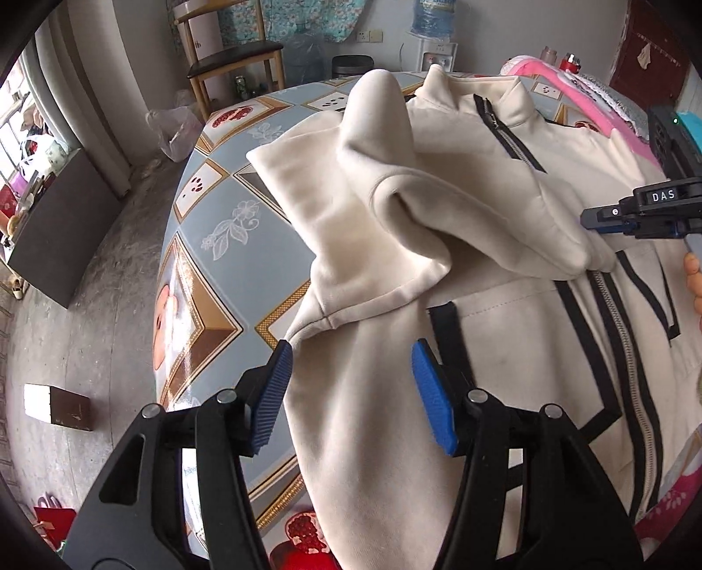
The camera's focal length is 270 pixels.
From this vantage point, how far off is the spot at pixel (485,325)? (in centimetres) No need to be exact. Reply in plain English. Looking through the camera, the spot at pixel (485,325) is about 14 centimetres away.
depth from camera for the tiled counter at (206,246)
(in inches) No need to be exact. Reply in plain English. The tiled counter at (206,246) appears at a camera distance of 7 inches.
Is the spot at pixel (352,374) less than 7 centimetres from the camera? no
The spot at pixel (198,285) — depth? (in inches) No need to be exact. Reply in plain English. The estimated depth of the spot at pixel (198,285) from the camera is 7 inches.
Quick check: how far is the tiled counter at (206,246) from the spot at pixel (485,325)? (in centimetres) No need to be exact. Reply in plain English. Going straight from the tiled counter at (206,246) to the spot at pixel (485,325) covers 20 centimetres.
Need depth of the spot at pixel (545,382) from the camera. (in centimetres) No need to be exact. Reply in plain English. The range from the camera to the spot at pixel (545,382) is 12 centimetres.
